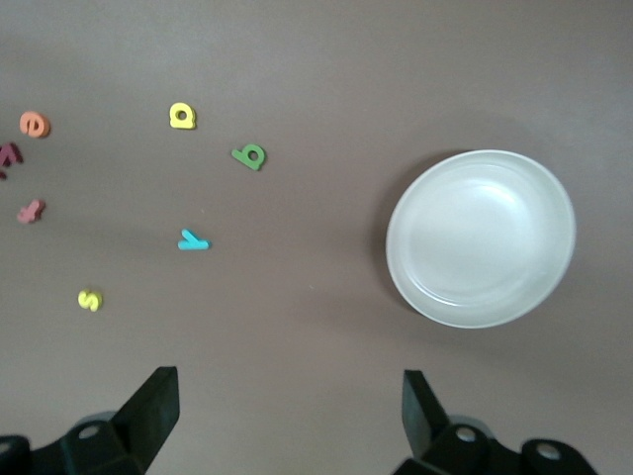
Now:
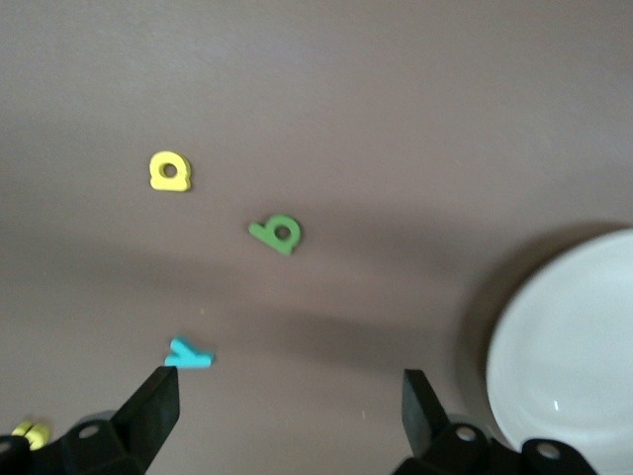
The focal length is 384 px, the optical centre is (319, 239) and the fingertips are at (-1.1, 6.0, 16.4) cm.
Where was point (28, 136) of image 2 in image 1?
[93, 94]
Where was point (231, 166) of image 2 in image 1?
[220, 112]
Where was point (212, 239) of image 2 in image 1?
[208, 161]
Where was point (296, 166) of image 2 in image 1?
[261, 112]
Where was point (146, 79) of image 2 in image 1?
[168, 57]
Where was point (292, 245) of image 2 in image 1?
[259, 164]
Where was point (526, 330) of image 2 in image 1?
[412, 222]
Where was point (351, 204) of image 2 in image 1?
[297, 136]
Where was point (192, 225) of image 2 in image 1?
[196, 151]
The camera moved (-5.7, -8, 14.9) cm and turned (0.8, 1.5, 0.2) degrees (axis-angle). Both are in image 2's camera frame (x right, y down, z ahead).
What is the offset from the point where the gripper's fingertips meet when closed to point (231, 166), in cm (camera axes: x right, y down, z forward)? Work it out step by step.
Match in image 1: (220, 112)
Lens distortion: small
With the camera's turn undone = (220, 112) rotated by (-0.8, -1.5, -0.2) degrees = (209, 117)
Disparity in y = 117 − 166 = -49 px
Pixels from centre = 117 − 239 = -122 px
Depth = (focal length × move down − pixels from centre × move ahead) / disparity = (384 × (-8) − (-122) × 14.9) / (-49) = (-3072 − (-1817.8)) / (-49) = -1254.2 / (-49) = 25.6 cm
Right of the camera = (x − centre x) × depth / focal length = (231 − 319) × 25.6 / 384 = -5.9 cm
Down from the camera = (y − centre y) × depth / focal length = (166 − 239) × 25.6 / 384 = -4.9 cm
Offset = (right, down, depth) − fingertips = (-5.9, -4.9, 25.6) − (-1.1, 6.0, 16.4) = (-4.8, -10.9, 9.2) cm
If I closed now, would that point be between the fingertips? no
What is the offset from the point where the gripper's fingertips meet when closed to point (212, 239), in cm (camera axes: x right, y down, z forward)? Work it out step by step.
Match in image 1: (208, 161)
Lens distortion: small
With the camera's turn undone = (208, 161) rotated by (-0.8, -1.5, -0.2) degrees = (197, 166)
Disparity in y = 166 − 239 = -73 px
Pixels from centre = 166 − 239 = -73 px
Depth = (focal length × move down − pixels from centre × move ahead) / disparity = (384 × (-8) − (-73) × 14.9) / (-73) = (-3072 − (-1087.7)) / (-73) = -1984.3 / (-73) = 27.2 cm
Right of the camera = (x − centre x) × depth / focal length = (212 − 319) × 27.2 / 384 = -7.6 cm
Down from the camera = (y − centre y) × depth / focal length = (239 − 239) × 27.2 / 384 = 0.0 cm
Offset = (right, down, depth) − fingertips = (-7.6, 0.0, 27.2) − (-1.1, 6.0, 16.4) = (-6.5, -6.0, 10.8) cm
If I closed now, would that point be between the fingertips? no
